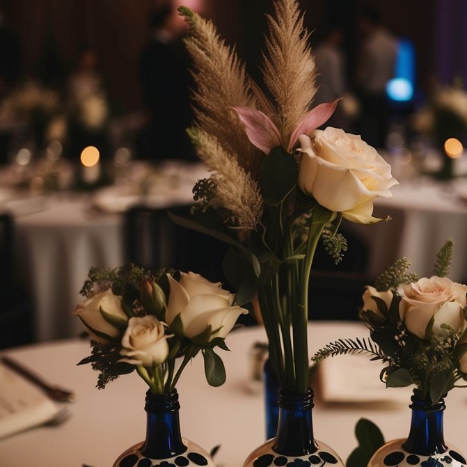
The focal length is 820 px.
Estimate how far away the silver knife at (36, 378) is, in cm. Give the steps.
Edges: (0, 360), (73, 402)
Physical size parallel to the image plane ≈ 16.1 cm
Size in the image = √((73 − 0)² + (402 − 360)²) = 84 px
Distance = focal length × physical size / size in the image = 820 × 16.1 / 84 = 157.2 cm
